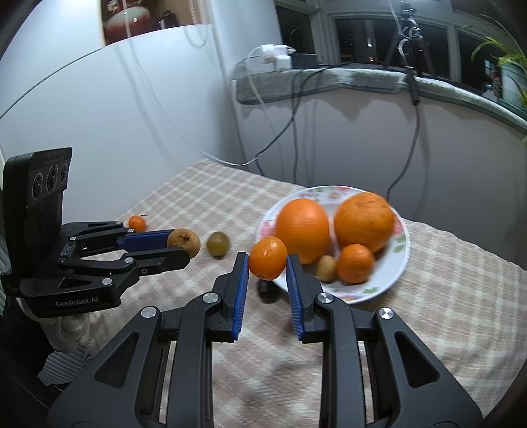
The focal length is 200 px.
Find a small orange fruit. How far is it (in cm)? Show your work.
Position in the image: (267, 256)
Edge pixels: (262, 278), (273, 236)
Span in pixels = √((273 − 262)² + (278 − 236)²) = 43 px
True span ≈ 2.7 cm
Distance = focal length × true span / span in pixels = 200 × 2.7 / 43 = 12.6 cm
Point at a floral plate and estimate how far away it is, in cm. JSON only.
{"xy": [392, 259], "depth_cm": 18.1}
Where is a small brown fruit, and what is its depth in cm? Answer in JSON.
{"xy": [183, 238], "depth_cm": 15.3}
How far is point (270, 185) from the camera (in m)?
0.368
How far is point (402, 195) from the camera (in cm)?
37.2
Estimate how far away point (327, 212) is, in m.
0.270
